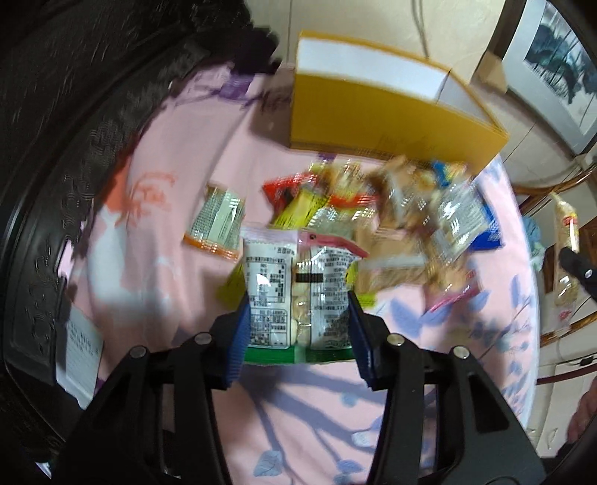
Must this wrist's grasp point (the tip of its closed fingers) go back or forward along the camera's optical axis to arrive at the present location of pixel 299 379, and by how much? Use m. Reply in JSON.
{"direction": "forward", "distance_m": 0.054}

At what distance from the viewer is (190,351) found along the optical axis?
0.065 metres

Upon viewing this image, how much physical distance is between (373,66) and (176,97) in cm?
40.4

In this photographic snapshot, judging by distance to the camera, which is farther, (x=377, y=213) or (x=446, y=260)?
(x=377, y=213)

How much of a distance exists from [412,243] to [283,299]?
0.167 m

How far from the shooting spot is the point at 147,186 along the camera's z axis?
0.241 metres

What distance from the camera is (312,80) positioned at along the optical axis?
19.9 centimetres

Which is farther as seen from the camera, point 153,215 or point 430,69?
point 430,69

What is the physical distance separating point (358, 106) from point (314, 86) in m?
0.055

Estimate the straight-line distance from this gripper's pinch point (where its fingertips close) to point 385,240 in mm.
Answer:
127

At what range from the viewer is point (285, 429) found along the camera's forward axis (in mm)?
159

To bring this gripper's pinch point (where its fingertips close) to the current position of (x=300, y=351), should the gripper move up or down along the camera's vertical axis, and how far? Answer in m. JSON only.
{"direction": "down", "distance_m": 0.020}

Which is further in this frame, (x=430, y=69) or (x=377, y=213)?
(x=430, y=69)

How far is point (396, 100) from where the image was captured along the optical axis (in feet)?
0.682

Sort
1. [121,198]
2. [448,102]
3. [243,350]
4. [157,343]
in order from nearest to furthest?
1. [243,350]
2. [157,343]
3. [121,198]
4. [448,102]

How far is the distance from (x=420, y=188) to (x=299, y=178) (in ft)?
0.490

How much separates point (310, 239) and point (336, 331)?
0.047 m

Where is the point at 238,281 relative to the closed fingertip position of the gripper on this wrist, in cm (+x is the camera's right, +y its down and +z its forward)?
(-5.5, 0.6, 7.7)

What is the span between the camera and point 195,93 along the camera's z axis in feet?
1.195

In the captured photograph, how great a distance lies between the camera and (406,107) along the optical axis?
214 mm

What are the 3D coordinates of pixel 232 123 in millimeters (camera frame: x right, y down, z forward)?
(-104, -181, 323)

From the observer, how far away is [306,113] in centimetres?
24.2

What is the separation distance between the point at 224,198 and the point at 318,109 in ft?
0.480

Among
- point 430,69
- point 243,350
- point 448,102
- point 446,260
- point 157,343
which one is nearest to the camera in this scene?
point 243,350

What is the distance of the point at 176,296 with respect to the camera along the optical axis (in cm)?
19.9

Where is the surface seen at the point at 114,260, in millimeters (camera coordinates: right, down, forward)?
(-222, 27, 212)

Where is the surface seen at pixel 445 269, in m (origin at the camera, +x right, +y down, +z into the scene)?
(0.161, 0.035, 0.212)
